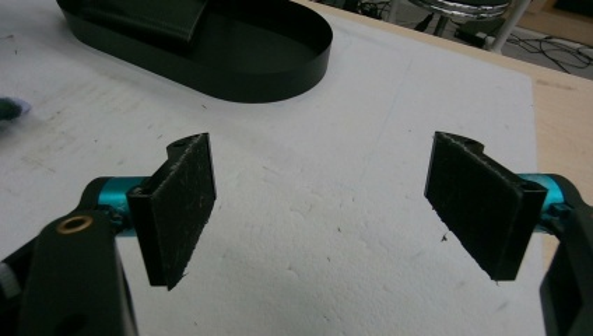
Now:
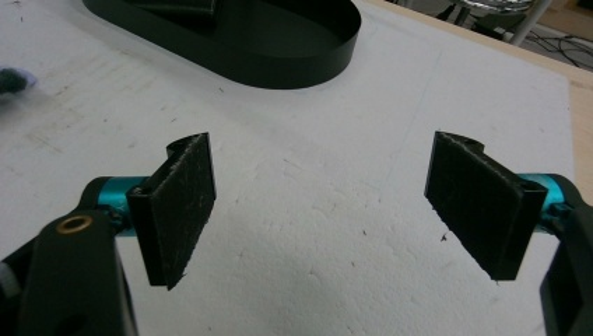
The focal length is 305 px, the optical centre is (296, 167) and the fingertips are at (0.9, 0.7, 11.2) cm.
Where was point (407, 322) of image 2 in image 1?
[379, 309]
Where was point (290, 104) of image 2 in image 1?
[268, 116]
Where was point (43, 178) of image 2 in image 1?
[38, 196]
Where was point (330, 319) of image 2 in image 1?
[307, 310]
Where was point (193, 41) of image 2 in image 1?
[176, 63]
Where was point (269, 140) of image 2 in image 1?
[249, 150]
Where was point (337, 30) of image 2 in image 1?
[313, 45]
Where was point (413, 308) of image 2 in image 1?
[385, 296]
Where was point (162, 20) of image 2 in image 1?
[147, 45]
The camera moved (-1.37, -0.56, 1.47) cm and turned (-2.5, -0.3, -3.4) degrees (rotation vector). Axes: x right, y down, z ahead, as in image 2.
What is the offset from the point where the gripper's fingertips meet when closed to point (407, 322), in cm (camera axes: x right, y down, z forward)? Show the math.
Match in image 1: (379, 309)
Lens distortion: small
With the camera's turn undone = (379, 309) rotated by (2.5, 0.3, 3.4) degrees = (371, 298)
Shift in x = 371 - 407 = -36 px
Pixels from centre = 371 - 296 = 75 px
Depth = (focal length * move right - pixels from centre * move ahead) / shift = (305 * (-1.37) - 75 * 1.47) / (-36) = (-417.85 - 110.25) / (-36) = -528.1 / (-36) = 14.7 cm
Right of the camera = (x - centre x) * depth / focal length = (407 - 296) * 14.7 / 305 = 5.3 cm
Down from the camera = (y - centre y) * depth / focal length = (322 - 167) * 14.7 / 305 = 7.5 cm
Offset = (right, down, depth) - fingertips = (5.3, 7.5, 14.7) - (0.9, 0.7, 11.2) = (4.4, 6.8, 3.5) cm
Between the fingers? no
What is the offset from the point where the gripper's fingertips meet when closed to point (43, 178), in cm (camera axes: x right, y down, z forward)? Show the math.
Match in image 1: (38, 196)
Lens distortion: small, but there's too little parallax to triangulate reliably
Depth by eye ~ 17.4 cm
Right of the camera = (x - centre x) * depth / focal length = (43 - 296) * 17.4 / 305 = -14.4 cm
Down from the camera = (y - centre y) * depth / focal length = (178 - 167) * 17.4 / 305 = 0.6 cm
Offset = (right, down, depth) - fingertips = (-14.4, 0.6, 17.4) - (0.9, 0.7, 11.2) = (-15.3, -0.1, 6.2) cm
Between the fingers? no
